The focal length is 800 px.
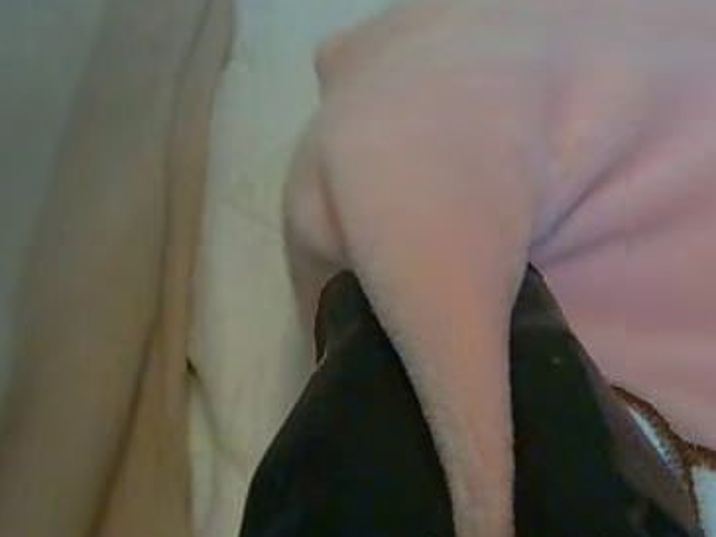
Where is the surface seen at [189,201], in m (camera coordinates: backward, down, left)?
(-0.348, -0.029, 0.073)

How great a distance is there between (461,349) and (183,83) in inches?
13.99

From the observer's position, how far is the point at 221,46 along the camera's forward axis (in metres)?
0.437

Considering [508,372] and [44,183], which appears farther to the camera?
[44,183]

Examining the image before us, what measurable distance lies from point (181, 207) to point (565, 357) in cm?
29.4

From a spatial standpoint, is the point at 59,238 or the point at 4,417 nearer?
the point at 4,417

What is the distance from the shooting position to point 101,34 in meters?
0.339

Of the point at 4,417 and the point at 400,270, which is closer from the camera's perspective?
the point at 400,270

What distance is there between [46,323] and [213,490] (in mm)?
81

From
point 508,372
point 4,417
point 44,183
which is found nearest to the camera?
point 508,372

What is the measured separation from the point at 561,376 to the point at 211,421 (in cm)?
24.6

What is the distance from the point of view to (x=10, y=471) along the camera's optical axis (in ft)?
0.729

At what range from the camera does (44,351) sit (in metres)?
0.250

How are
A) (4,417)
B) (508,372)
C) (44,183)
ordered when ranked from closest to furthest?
(508,372) → (4,417) → (44,183)

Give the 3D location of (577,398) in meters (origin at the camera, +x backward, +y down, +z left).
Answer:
(-0.065, 0.011, -0.018)

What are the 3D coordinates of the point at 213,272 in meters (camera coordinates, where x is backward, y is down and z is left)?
(-0.331, 0.001, 0.059)

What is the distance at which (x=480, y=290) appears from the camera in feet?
0.234

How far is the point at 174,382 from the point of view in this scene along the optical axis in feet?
0.982

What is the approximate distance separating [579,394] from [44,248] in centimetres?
23.2

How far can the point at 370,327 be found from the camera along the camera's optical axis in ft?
0.231

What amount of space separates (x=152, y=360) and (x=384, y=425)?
0.835 feet

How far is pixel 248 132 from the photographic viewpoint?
391 millimetres

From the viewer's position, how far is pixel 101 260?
29.3 cm
